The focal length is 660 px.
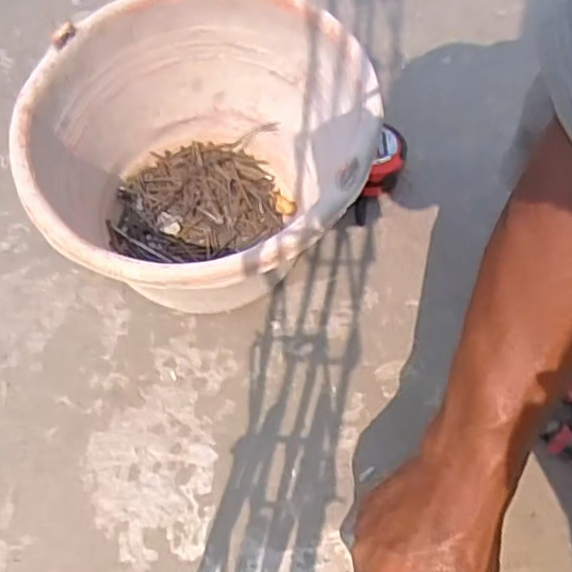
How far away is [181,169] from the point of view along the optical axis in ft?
2.181

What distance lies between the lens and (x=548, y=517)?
1.904 feet

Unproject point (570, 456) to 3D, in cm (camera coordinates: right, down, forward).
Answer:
(22.8, 13.5, 58.8)

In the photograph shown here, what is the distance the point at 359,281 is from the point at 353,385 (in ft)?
0.337

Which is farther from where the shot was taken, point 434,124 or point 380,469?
point 434,124

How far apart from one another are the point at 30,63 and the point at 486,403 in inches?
24.87

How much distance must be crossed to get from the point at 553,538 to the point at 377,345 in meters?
0.198

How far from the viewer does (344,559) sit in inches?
21.88

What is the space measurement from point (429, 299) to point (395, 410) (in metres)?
0.115

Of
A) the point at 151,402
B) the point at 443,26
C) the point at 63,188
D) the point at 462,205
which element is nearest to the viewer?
the point at 63,188

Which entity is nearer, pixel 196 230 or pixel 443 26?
pixel 196 230

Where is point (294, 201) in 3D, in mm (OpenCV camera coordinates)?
(8, -85, 666)

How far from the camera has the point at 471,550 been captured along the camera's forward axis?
405 millimetres

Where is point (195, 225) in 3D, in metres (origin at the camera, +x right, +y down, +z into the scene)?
(-0.090, -0.061, 0.649)

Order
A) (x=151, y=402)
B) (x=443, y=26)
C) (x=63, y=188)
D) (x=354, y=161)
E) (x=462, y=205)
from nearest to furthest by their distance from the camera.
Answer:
(x=354, y=161) < (x=63, y=188) < (x=151, y=402) < (x=462, y=205) < (x=443, y=26)

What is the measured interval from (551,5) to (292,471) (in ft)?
2.198

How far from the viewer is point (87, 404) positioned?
588 mm

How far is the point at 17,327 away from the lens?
611 millimetres

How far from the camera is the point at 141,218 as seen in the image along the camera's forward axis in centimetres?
63.7

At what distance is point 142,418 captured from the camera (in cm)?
58.5

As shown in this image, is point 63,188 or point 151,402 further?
point 151,402

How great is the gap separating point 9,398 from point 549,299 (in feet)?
1.471

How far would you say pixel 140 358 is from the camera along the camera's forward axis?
607 mm
